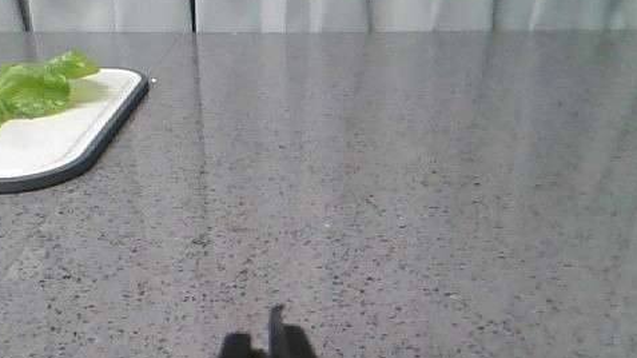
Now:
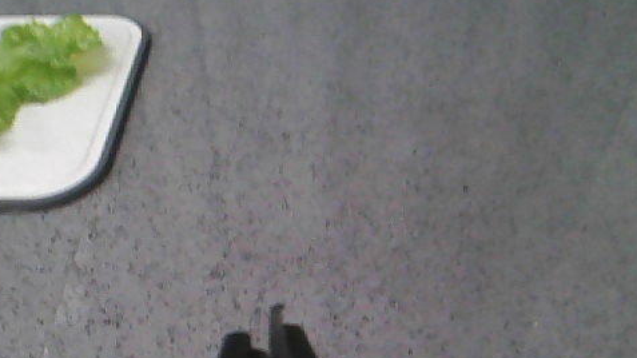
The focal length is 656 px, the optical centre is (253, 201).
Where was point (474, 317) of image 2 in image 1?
[499, 280]
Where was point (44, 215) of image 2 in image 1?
[13, 197]
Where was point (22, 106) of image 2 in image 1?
[9, 119]
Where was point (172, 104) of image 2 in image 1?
[165, 125]
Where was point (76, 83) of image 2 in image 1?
[69, 106]
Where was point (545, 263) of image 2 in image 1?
[575, 239]
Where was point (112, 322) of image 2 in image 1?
[73, 278]
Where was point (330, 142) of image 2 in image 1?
[329, 151]
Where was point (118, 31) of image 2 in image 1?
[117, 77]
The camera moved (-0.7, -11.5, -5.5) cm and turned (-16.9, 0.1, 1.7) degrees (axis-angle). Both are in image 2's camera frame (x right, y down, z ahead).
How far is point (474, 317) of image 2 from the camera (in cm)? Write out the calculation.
Match in image 1: (499, 280)
Lens distortion: small
With the camera's turn undone = (499, 280) rotated by (16.9, -0.1, -1.7) degrees = (499, 78)
Parallax in y = 78 - 317 = -239 px
Pixels from centre = 78 - 201 = -123 px
Depth = (focal length · move down - pixels from centre · move ahead) / parallax = (656 · (-11.5) - (-123) · (-5.5)) / (-239) = (-7544 - 676.5) / (-239) = -8220.5 / (-239) = 34.4 cm
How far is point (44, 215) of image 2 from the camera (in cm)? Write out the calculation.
Match in image 1: (13, 197)
Lens distortion: small
With the camera's turn undone = (13, 197) rotated by (16.9, -0.1, -1.7) degrees = (-2, 5)
Parallax in y = 5 - 215 = -210 px
Pixels from centre = 5 - 201 = -196 px
Depth = (focal length · move down - pixels from centre · move ahead) / parallax = (656 · (-11.5) - (-196) · (-5.5)) / (-210) = (-7544 - 1078) / (-210) = -8622 / (-210) = 41.1 cm
